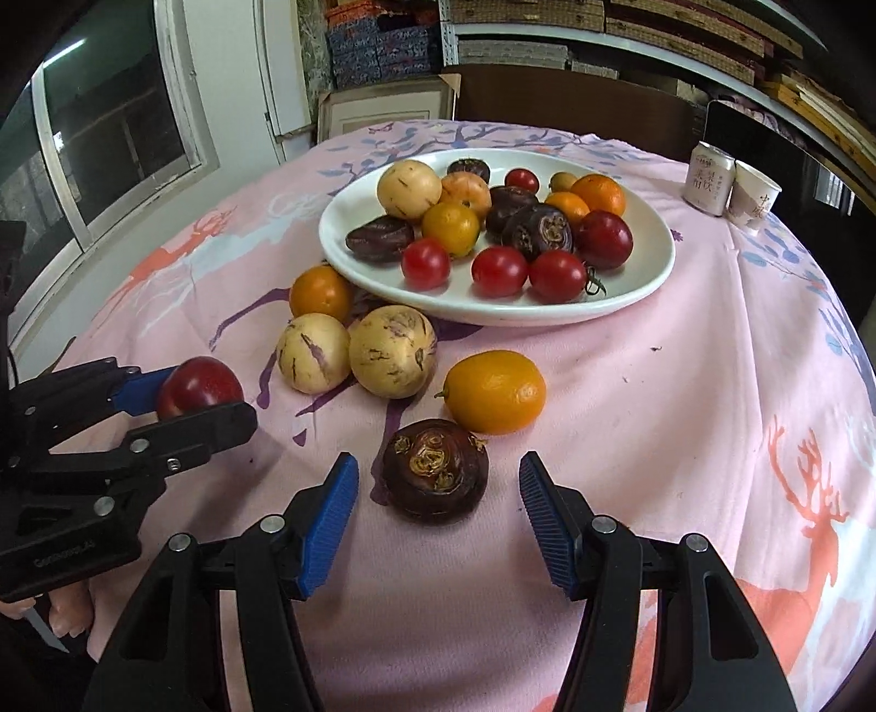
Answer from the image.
Q1. open gripper how much for the dark fruit at (436, 465)? Roughly is fine. Say it as you would aloud.
A1. thirty-eight millimetres

Q2. How far is the plate at (354, 206) to the red tomato at (500, 270)? Roughly is fine. Say it as you would aloud.
A2. one hundred fifty-two millimetres

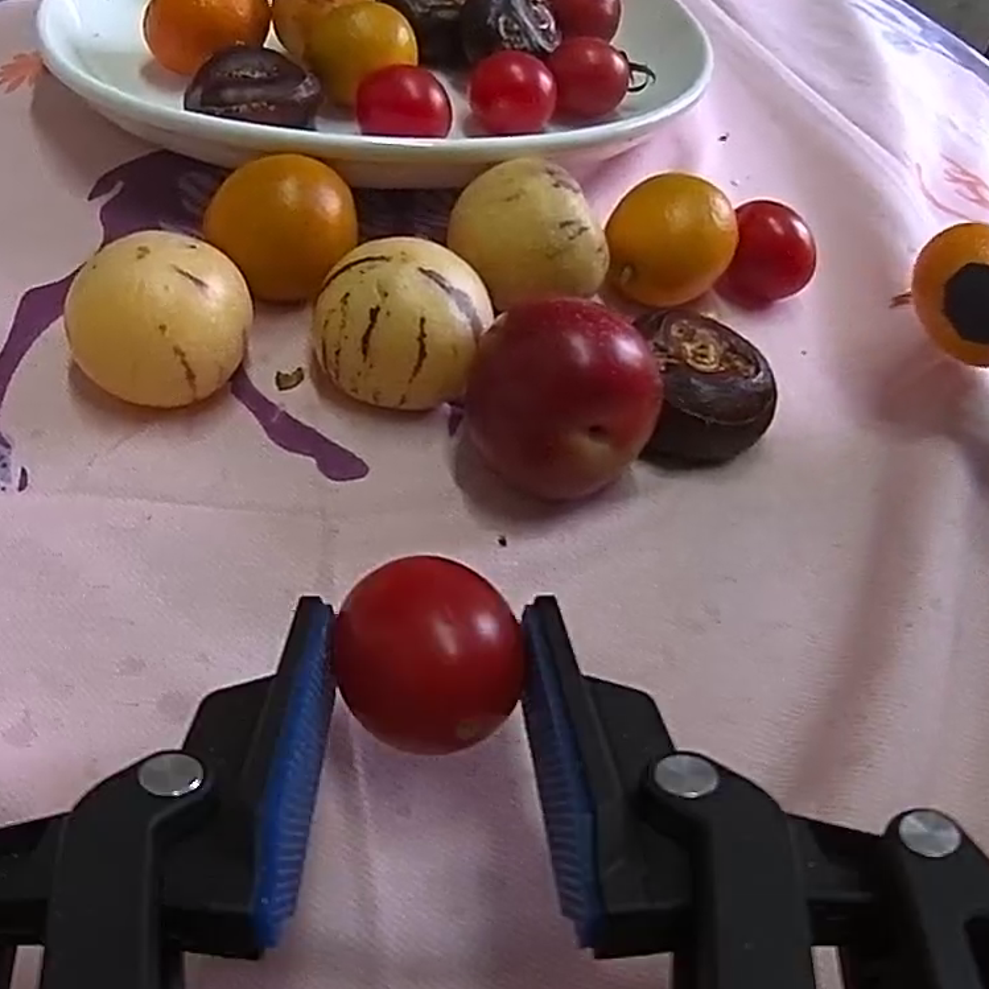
Q3. open gripper how much for the small round red tomato at (424, 641)? Roughly is fine. Say it as you would aloud.
A3. twenty-seven millimetres

Q4. How far is the oval white ceramic plate at (94, 3) to the small round red tomato at (424, 641)? Roughly is fine. Say it as you would aloud.
A4. two hundred ninety-four millimetres

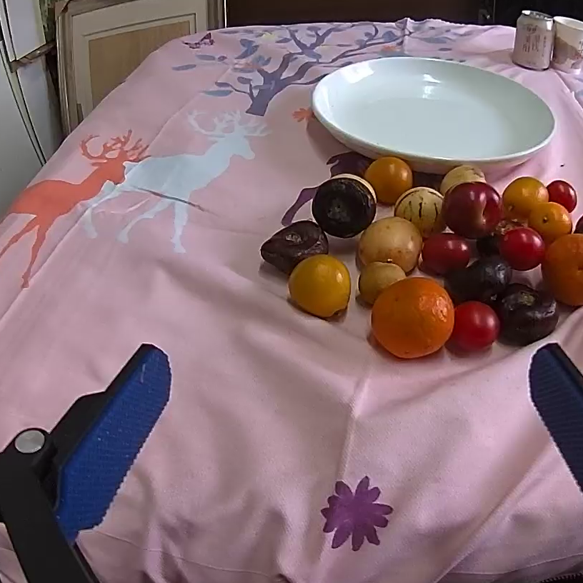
Q5. open gripper how much for the orange at (412, 312)? Roughly is fine. Say it as you would aloud.
A5. forty-five millimetres

Q6. How far is the orange at (412, 312) to the white plate at (440, 116)? Roughly is fine. Say it as you would aloud.
A6. three hundred five millimetres

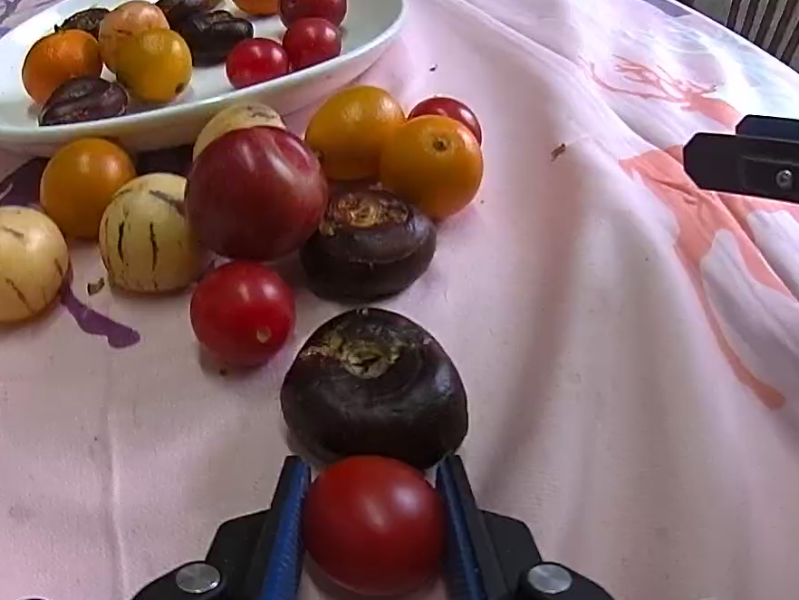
Q7. open gripper how much for the small red tomato at (240, 310)? Roughly is fine. Say it as you would aloud.
A7. twenty-eight millimetres

